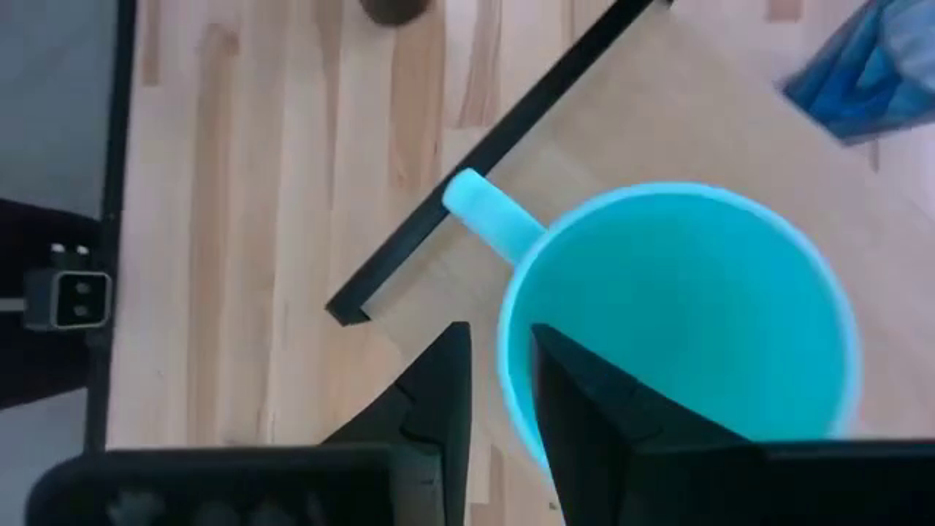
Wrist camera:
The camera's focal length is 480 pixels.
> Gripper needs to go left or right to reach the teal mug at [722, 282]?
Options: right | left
right
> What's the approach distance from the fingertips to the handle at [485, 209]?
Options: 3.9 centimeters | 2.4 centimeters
3.9 centimeters
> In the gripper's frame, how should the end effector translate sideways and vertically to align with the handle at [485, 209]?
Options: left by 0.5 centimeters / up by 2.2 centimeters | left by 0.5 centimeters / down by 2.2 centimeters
left by 0.5 centimeters / up by 2.2 centimeters
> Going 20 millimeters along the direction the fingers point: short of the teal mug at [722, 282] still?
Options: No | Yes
Yes
